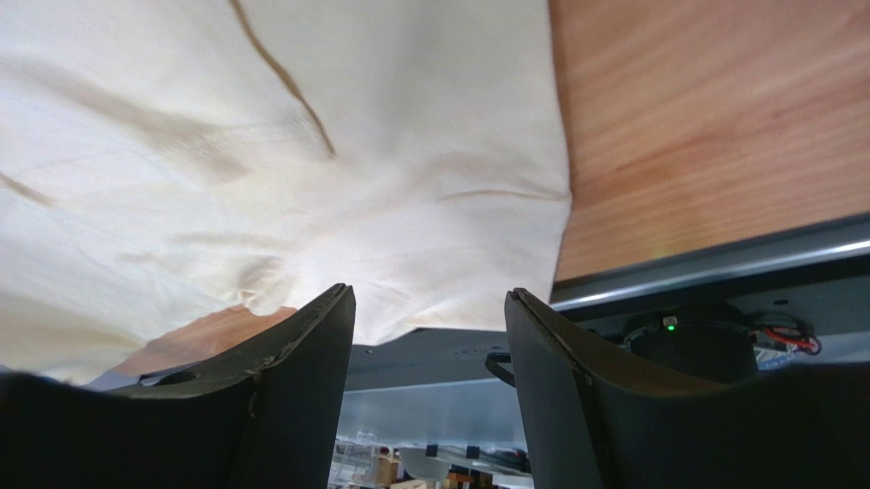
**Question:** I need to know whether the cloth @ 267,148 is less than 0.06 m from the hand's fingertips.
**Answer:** Nope.

